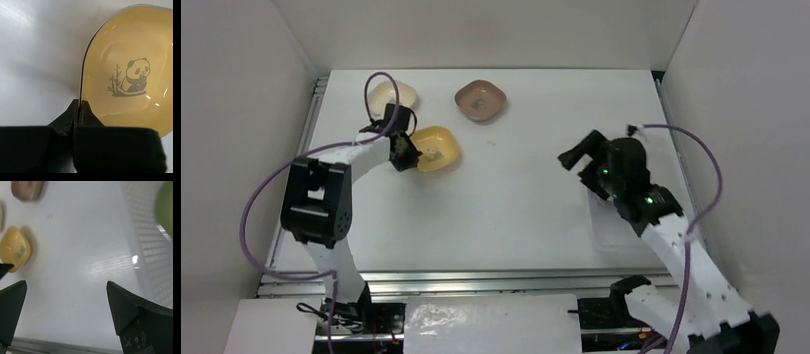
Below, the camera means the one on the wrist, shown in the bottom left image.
Query: Is the green plate @ (172, 213) leftwards compared to the claw?
[A] No [B] Yes
Result: [A]
Query: Quick one: fingertip distance to the plastic bin @ (154, 253)?
[A] 32.6 cm [B] 20.1 cm
Result: [B]
Query: how far do the fingers have to go forward to get to the green plate @ (172, 213)
[A] 11.8 cm [B] 44.6 cm [C] 22.9 cm [D] 6.1 cm
Result: [A]
